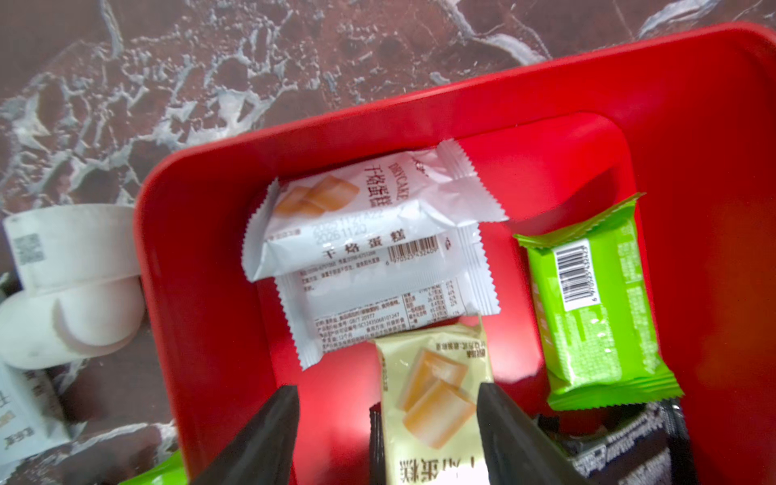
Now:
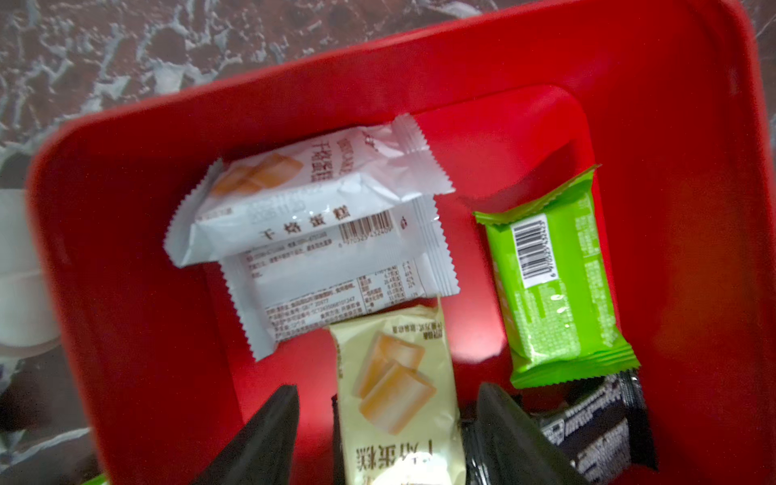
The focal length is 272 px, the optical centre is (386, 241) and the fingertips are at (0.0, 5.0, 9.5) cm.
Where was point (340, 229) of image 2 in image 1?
[388, 249]
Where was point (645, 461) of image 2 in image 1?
out of view
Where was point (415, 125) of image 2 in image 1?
[461, 151]
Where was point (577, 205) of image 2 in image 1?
[620, 232]
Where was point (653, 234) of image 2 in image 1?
[697, 262]
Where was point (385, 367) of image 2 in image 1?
[428, 383]
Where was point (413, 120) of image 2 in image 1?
[459, 145]
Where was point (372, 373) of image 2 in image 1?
[416, 388]
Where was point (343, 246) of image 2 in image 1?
[389, 264]
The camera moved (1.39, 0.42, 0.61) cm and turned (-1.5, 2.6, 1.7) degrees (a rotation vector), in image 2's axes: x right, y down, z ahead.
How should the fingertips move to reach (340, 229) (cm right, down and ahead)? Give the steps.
Match in image 1: (388, 249)
Lens distortion: small
Corrected for the turn = (388, 249) rotated by (1.5, -2.6, -1.7) degrees = (376, 242)
Shift in x = 376 - 340 = 36 px
Pixels from centre = 376 - 386 = -10 px
Depth = (focal length * move right - pixels from centre * move ahead) / shift = (272 * 1.39 - (-10) * 0.61) / 36 = (378.08 - (-6.1)) / 36 = 384.18 / 36 = 10.7 cm
Right of the camera = (x - centre x) * depth / focal length = (340 - 386) * 10.7 / 272 = -1.8 cm
Down from the camera = (y - centre y) * depth / focal length = (229 - 241) * 10.7 / 272 = -0.5 cm
Offset = (right, down, depth) - fingertips = (-1.8, -0.5, 10.7) - (0.0, 5.0, 9.5) = (-1.8, -5.5, 1.2) cm
Is that point where the fingertips would close? no
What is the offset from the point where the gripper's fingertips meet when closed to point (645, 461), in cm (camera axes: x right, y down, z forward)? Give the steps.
Match in image 1: out of view, so can't triangulate
Estimated depth ≈ 12.2 cm
Right of the camera ≈ 11.7 cm
Down from the camera ≈ 9.3 cm
Offset = (right, down, depth) - fingertips = (11.7, 9.3, 12.2) - (0.0, 5.0, 9.5) = (11.7, 4.3, 2.7) cm
Is that point where the fingertips would close? no
